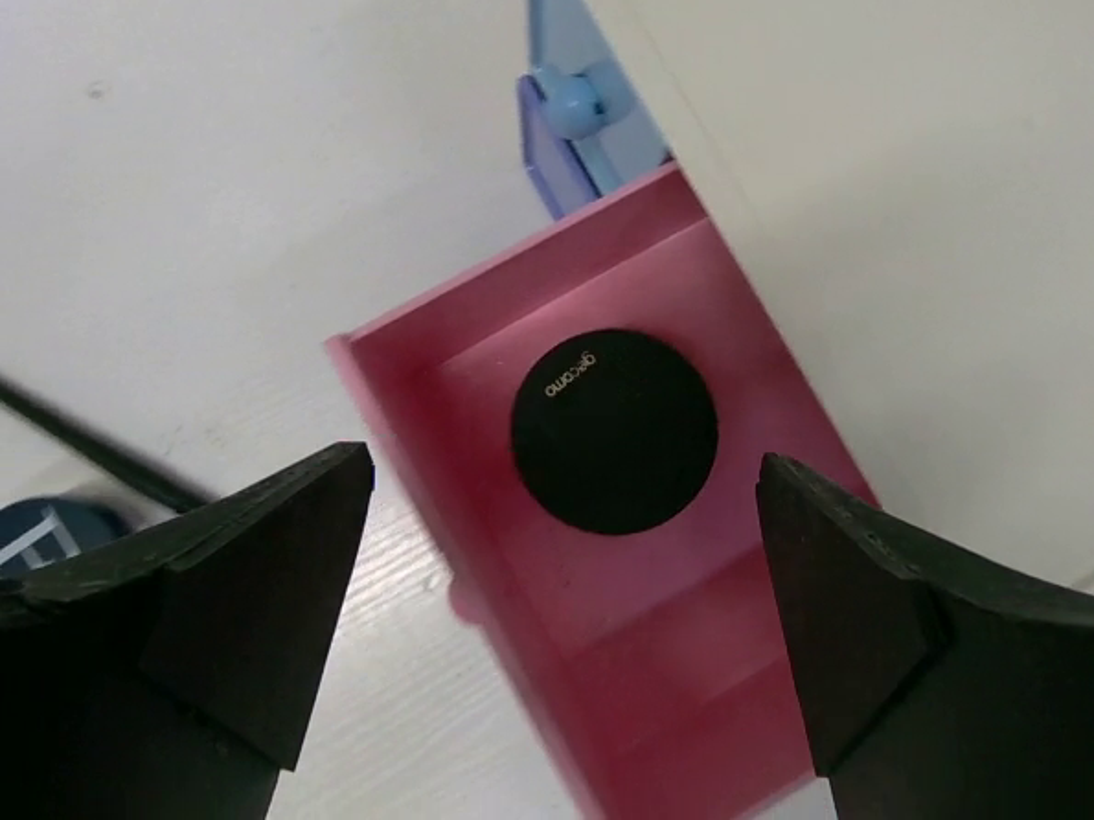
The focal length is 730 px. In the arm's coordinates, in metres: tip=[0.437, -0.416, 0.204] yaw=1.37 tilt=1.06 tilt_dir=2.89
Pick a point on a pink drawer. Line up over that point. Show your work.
Pink drawer: at (638, 644)
Going straight down, the gripper lands at: (549, 480)
Offset right in the picture ≈ 0.032 m
Offset up in the picture ≈ -0.052 m
Picture right, in the arm's axes = (cos(yaw), sin(yaw)) = (cos(1.37), sin(1.37)) = (0.199, 0.980)
Picture up, in the arm's axes = (-sin(yaw), cos(yaw)) = (-0.980, 0.199)
Move = offset right · picture right + offset up · picture up = 0.032 · (0.199, 0.980) + (-0.052) · (-0.980, 0.199) = (0.057, 0.021) m
Target = tip + move = (0.437, -0.416) + (0.057, 0.021) = (0.494, -0.395) m
Distance to move = √(0.057² + 0.021²) = 0.061 m
Lined up before moving (within 0.02 m)? 0.061 ≥ 0.02, so no
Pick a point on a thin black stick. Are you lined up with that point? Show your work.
Thin black stick: at (120, 462)
Going straight down, the gripper lands at: (549, 480)
Offset right in the picture ≈ -0.180 m
Offset up in the picture ≈ 0.010 m
Picture right, in the arm's axes = (cos(yaw), sin(yaw)) = (cos(1.37), sin(1.37)) = (0.199, 0.980)
Picture up, in the arm's axes = (-sin(yaw), cos(yaw)) = (-0.980, 0.199)
Move = offset right · picture right + offset up · picture up = -0.180 · (0.199, 0.980) + 0.010 · (-0.980, 0.199) = (-0.046, -0.174) m
Target = tip + move = (0.437, -0.416) + (-0.046, -0.174) = (0.391, -0.590) m
Distance to move = √((-0.046)² + (-0.174)²) = 0.180 m
Lined up (within 0.02 m)? 0.180 ≥ 0.02, so no
